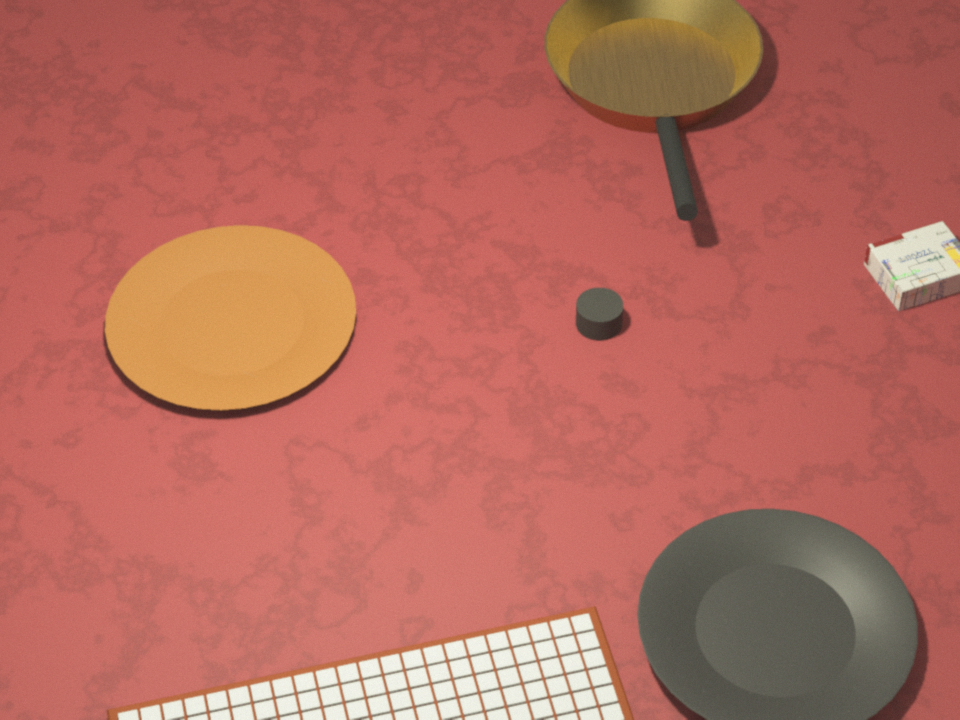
what is distance of the spot at pixel [599, 719] to the camera
Reply in plain English.
=> Maybe 5.9 feet.
How far off is the spot at pixel [39, 45] from whoever took this picture? Reply in plain English.
=> About 7.9 feet.
How much distance lies between the cap at [599, 314] and the plate at [777, 619], point to point? Reply in plain English.
=> That's roughly 1.2 feet.
Length of the straight line joining the spot at pixel [778, 676] and the box at [916, 265]? Reply in plain English.
=> 1.6 feet or so.
If I'm looking through this camera, how far away is the box at [916, 265]? Reply in plain English.
=> Close to 7.0 feet.
Estimate how far from the lens the cap at [599, 314] is. Reply in plain English.
=> About 6.9 feet.
Please tell me the depth of the plate at [777, 619] as seen from the camera. Reply in plain English.
=> I'd estimate 6.2 feet.
